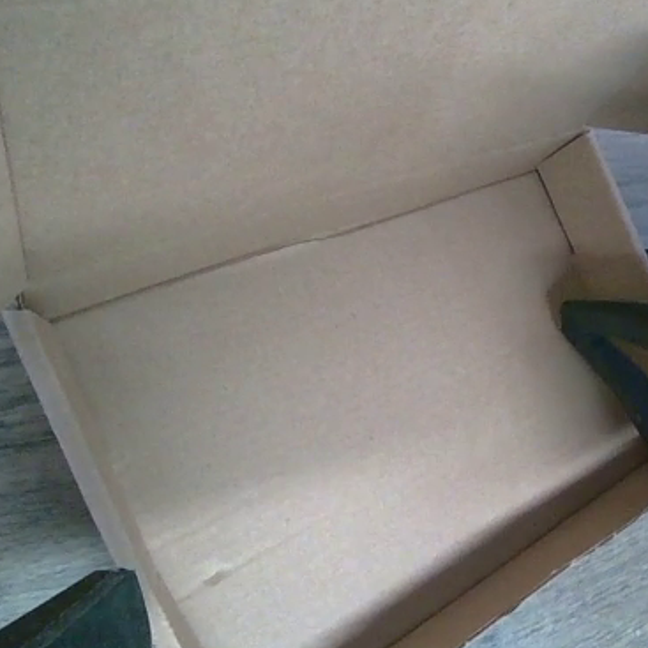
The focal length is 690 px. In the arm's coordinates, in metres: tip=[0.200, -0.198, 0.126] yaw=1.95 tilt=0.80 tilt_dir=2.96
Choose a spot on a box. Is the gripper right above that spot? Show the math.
Box: pixel (279, 180)
Going straight down, the gripper lands at: (215, 558)
Offset right in the picture ≈ -0.005 m (as if seen from straight overhead; perspective puts the point's pixel right of the landing spot)
Offset up in the picture ≈ 0.086 m
Picture right, in the arm's axes = (cos(yaw), sin(yaw)) = (cos(1.95), sin(1.95)) = (-0.370, 0.929)
Picture up, in the arm's axes = (-sin(yaw), cos(yaw)) = (-0.929, -0.370)
Move = offset right · picture right + offset up · picture up = -0.005 · (-0.370, 0.929) + 0.086 · (-0.929, -0.370) = (-0.078, -0.036) m
Target = tip + move = (0.200, -0.198) + (-0.078, -0.036) = (0.122, -0.234) m
Length of the move = √((-0.078)² + (-0.036)²) = 0.086 m
Lined up (within 0.02 m)? 0.086 ≥ 0.02, so no
